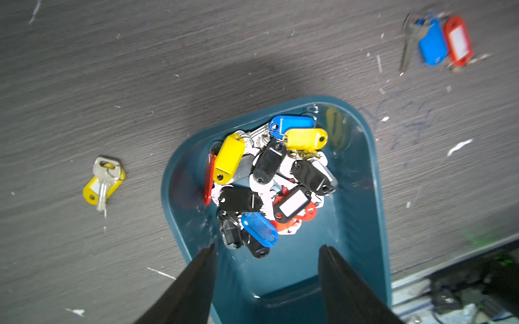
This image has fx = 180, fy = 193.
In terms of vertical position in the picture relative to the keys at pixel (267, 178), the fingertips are further down.
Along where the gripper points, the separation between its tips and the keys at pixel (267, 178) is 9.2 cm.
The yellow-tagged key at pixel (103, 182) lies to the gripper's left.
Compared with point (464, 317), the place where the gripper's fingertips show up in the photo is higher.
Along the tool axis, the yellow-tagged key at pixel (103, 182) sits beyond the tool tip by 8.8 cm.
